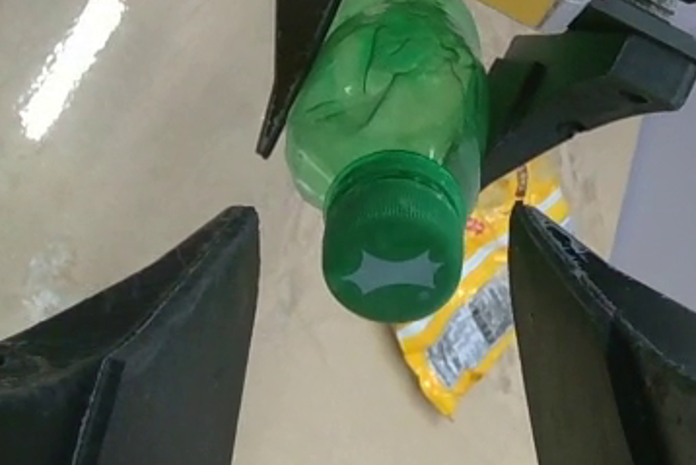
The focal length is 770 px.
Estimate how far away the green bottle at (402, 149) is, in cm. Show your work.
Physical span ≈ 5.3 cm
Edges: (287, 133), (481, 161)
Span in pixels = √((481 − 287)² + (161 − 133)²) = 196 px
Depth = focal length × physical span / span in pixels = 770 × 5.3 / 196 = 20.8 cm
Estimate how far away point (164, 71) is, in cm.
51.3
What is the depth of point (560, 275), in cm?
10.7
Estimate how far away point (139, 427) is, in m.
0.079
